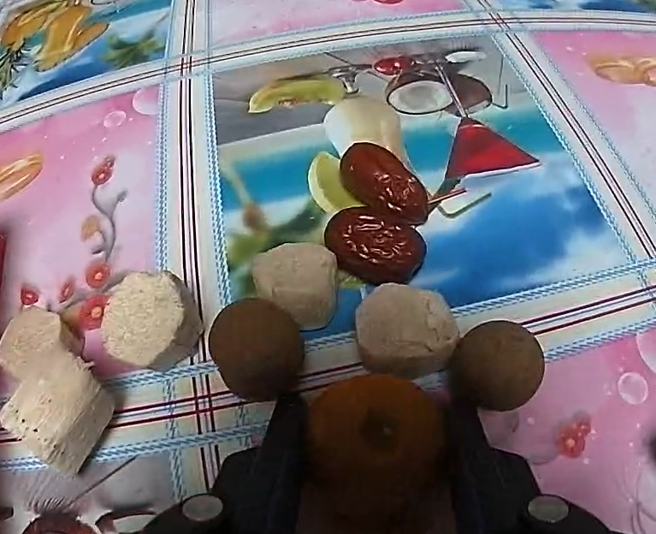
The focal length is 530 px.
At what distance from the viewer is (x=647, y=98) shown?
192 mm

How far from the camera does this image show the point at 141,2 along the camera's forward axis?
255mm

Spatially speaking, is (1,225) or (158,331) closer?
(158,331)

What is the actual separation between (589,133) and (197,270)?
15.1 cm

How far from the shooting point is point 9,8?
0.282m

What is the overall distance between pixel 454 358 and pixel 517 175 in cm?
7.7

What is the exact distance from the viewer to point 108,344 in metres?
0.130

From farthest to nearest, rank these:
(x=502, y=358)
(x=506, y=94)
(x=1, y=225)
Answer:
(x=506, y=94) → (x=1, y=225) → (x=502, y=358)

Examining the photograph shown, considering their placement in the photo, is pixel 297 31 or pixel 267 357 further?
pixel 297 31

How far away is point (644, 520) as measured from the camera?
0.345 feet

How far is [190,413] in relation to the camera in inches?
5.18

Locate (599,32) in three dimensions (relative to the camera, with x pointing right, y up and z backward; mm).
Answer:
(133, 118, -220)

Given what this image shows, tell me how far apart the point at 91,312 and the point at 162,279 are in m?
0.036

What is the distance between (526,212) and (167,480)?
132 millimetres

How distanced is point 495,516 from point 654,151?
6.48 inches

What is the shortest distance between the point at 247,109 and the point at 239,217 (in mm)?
52

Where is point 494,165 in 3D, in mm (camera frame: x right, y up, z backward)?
(57, 35, -172)

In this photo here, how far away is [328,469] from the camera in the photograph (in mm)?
104

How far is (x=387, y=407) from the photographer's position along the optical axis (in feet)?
0.348

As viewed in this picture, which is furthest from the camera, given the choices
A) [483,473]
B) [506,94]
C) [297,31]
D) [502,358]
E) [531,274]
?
[297,31]

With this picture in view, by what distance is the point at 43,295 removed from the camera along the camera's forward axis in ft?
0.508

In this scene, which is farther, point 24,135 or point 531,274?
point 24,135

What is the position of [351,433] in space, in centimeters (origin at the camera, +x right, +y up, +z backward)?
(0.4, -3.4, -10.3)
